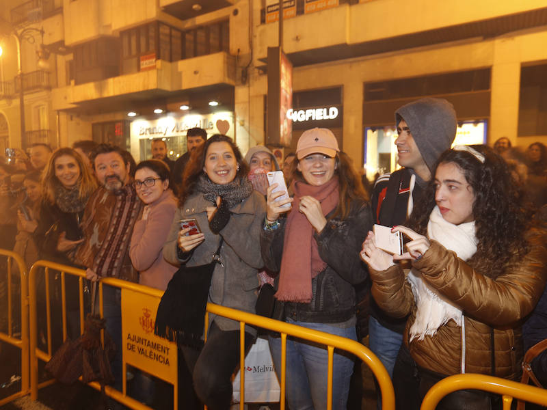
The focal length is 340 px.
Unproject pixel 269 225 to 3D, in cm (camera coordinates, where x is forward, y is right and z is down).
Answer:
(245, -3, 15)

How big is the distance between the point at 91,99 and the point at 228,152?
1839 centimetres

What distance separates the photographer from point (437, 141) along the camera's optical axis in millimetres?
2466

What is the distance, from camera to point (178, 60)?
16.9 metres

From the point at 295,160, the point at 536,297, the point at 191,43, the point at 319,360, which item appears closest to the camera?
the point at 536,297

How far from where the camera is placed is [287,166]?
19.3 ft

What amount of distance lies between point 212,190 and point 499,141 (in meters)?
6.51

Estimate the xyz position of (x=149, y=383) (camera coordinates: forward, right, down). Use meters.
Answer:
(3.09, -1.12, 1.61)

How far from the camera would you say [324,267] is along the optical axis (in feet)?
7.74

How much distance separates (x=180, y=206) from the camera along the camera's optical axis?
2.79 metres

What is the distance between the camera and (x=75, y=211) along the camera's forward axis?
3.81m

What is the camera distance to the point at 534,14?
31.3ft

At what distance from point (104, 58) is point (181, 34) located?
4899mm

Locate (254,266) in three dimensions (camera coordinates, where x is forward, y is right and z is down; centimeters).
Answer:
(257, -15, 46)

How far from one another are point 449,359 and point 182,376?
196cm

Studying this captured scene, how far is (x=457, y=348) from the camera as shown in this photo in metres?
1.82

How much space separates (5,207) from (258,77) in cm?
1185

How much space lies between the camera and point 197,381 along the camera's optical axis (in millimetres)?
2369

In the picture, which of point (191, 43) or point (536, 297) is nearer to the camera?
point (536, 297)

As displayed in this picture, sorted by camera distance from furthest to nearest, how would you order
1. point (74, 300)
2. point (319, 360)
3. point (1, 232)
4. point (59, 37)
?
point (59, 37) > point (1, 232) > point (74, 300) > point (319, 360)

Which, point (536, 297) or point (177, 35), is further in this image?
point (177, 35)

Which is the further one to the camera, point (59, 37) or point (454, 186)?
point (59, 37)

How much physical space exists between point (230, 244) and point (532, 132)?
40.7 ft
